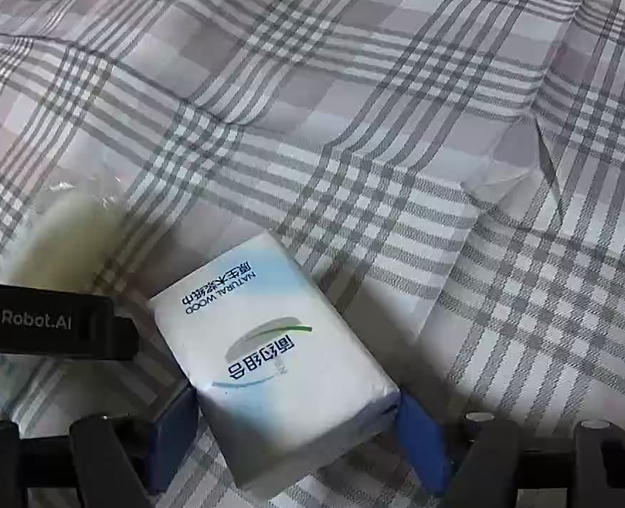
measured distance the surface at x=123, y=457 to the tissue pack located at x=272, y=357	0.058 metres.
depth order the surface at x=343, y=221 vs the surface at x=235, y=367 - farther	The surface at x=343, y=221.
foreground pick, the surface at x=391, y=255 vs the tissue pack located at x=272, y=357	The tissue pack located at x=272, y=357.
